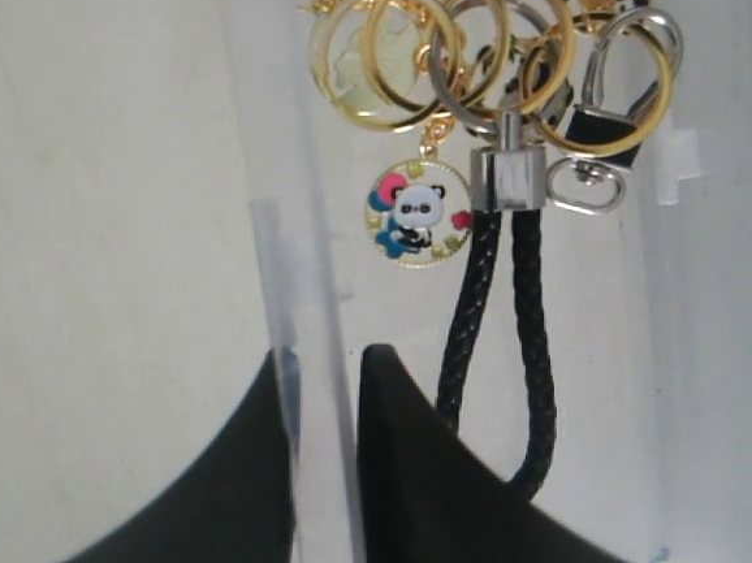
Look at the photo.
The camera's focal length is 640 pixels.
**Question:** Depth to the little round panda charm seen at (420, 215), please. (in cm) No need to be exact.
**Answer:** 14 cm

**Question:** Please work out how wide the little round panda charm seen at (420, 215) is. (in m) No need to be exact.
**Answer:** 0.02 m

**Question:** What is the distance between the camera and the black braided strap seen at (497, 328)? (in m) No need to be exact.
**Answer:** 0.24 m

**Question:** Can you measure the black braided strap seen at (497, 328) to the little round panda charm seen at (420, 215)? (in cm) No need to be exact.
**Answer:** 11 cm

